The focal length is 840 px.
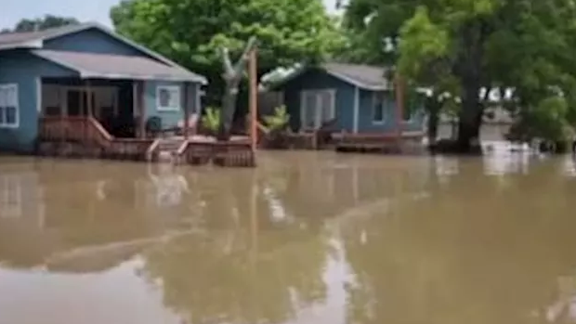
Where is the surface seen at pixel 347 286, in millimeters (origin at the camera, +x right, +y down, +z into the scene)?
(511, 1081, 7424)

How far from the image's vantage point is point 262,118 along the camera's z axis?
3005 centimetres

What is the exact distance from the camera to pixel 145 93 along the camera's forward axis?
23.8 metres

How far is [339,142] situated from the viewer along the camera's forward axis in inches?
1046

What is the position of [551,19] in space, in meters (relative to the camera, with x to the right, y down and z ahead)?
(7.00, -3.82, 23.59)

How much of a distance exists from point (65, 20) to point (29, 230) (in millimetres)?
53555

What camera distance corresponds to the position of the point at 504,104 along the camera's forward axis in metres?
25.1

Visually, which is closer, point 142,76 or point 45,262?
point 45,262

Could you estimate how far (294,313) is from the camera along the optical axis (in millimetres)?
6424

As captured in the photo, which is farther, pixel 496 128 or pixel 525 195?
pixel 496 128

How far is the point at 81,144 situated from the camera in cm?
2132

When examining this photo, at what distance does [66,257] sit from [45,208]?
3705 millimetres

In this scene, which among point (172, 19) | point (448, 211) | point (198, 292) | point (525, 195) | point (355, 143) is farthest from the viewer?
point (172, 19)

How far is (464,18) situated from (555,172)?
5230mm

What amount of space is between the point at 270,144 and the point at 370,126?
172 inches

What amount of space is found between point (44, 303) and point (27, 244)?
2.71 metres

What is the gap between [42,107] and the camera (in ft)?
74.7

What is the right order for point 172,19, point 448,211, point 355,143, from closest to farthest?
point 448,211 < point 355,143 < point 172,19

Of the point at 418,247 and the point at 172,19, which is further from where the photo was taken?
the point at 172,19

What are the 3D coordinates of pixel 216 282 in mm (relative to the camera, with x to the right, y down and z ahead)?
(-627, 1063, 7387)

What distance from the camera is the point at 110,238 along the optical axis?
31.2ft

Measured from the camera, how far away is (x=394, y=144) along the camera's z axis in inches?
1025

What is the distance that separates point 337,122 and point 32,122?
11447 mm
